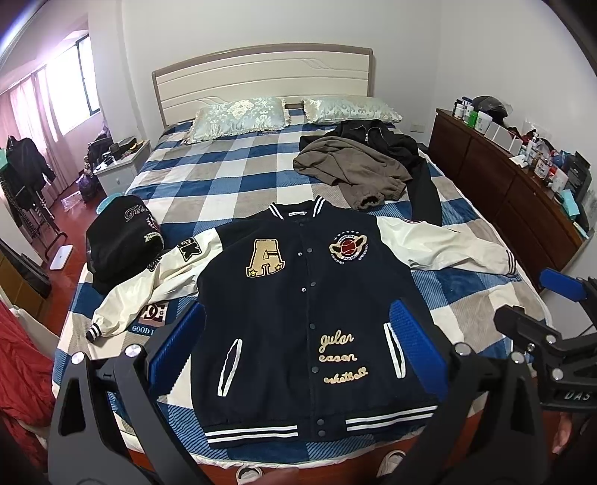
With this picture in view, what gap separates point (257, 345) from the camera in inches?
17.82

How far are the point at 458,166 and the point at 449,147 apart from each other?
0.155 metres

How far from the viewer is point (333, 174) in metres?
0.897

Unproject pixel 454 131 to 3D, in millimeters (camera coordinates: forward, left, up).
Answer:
(1078, -997, 690)

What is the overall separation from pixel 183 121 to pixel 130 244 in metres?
1.393

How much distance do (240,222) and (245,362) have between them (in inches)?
17.07

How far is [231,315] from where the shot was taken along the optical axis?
1.670ft

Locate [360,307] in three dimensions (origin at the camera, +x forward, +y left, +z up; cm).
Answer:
(51.4, -15.0, -15.8)

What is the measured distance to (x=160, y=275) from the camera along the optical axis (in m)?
0.563

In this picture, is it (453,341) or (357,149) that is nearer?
(453,341)

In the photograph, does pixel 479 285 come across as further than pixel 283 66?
No

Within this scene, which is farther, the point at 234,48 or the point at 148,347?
the point at 234,48

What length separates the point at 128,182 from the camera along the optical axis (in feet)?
4.717

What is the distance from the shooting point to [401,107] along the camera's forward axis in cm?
171.0

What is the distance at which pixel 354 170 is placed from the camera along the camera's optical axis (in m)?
0.861

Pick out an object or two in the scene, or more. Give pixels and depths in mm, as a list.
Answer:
- jacket (313, 313): 505 mm
- bed (231, 175): 1006 mm

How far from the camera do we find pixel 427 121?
1.811 meters

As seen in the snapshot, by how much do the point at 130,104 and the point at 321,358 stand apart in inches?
84.50
